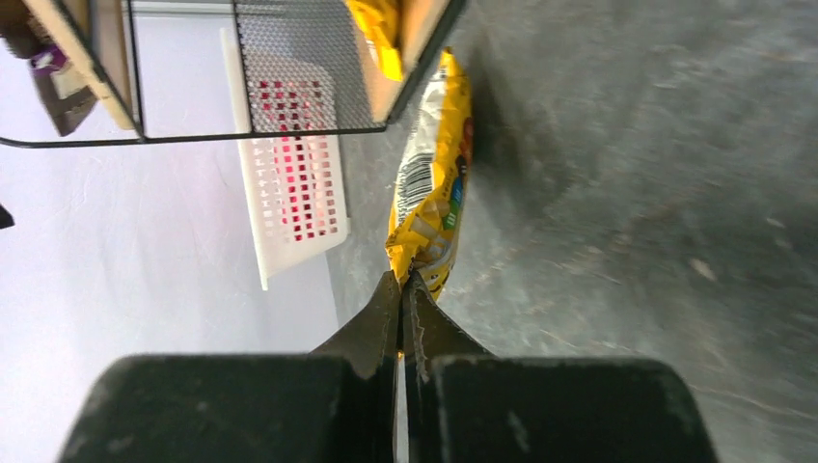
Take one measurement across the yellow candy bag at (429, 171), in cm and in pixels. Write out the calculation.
Real size ≈ 2.7 cm
Opposite edges: (400, 167), (467, 178)
Size in pixels = √((467 − 400)² + (178 − 167)²) = 68 px
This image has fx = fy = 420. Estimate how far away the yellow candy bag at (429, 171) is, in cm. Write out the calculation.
Distance = focal length × real size ÷ size in pixels = 420 × 2.7 ÷ 68 = 16.7 cm
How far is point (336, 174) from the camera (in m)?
0.460
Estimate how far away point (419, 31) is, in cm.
20.7
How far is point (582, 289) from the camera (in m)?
0.148
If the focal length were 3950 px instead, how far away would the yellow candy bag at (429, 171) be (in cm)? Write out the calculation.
Distance = focal length × real size ÷ size in pixels = 3950 × 2.7 ÷ 68 = 156.8 cm
